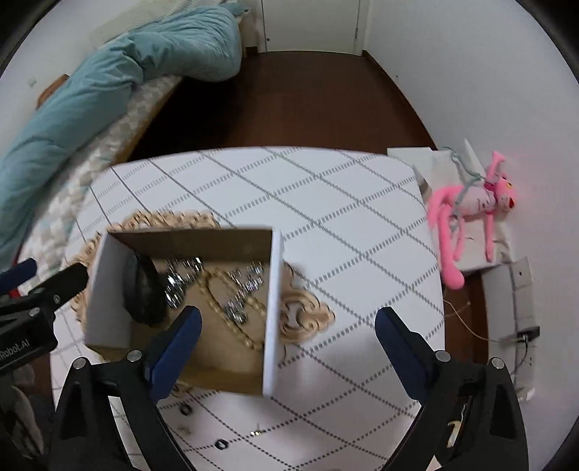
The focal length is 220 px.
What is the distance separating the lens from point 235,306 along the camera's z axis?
0.680 feet

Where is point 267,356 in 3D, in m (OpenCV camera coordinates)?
(-0.013, 0.070, 0.129)

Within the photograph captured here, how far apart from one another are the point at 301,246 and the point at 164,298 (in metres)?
0.16

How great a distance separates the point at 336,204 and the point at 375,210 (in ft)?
0.16

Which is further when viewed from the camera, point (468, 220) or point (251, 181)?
point (468, 220)

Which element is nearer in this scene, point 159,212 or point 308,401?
point 308,401

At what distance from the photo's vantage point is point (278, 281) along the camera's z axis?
0.15 metres

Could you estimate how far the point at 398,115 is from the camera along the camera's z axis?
3.334 ft

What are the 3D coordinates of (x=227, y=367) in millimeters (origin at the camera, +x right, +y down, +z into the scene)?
(-59, 116, 187)

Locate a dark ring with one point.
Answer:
(185, 409)

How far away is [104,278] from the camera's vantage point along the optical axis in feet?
0.54

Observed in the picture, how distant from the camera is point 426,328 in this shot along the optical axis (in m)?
0.19

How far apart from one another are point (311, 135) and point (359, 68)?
106.6cm

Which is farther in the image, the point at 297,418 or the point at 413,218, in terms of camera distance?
the point at 413,218

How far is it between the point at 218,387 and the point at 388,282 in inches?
7.40

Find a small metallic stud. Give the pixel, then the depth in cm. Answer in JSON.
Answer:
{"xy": [256, 432], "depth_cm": 16.1}

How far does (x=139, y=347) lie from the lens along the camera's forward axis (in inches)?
7.52

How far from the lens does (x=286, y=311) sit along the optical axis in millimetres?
210

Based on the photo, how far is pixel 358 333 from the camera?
0.651 ft

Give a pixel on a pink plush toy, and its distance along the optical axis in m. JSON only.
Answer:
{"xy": [476, 200], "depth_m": 0.457}
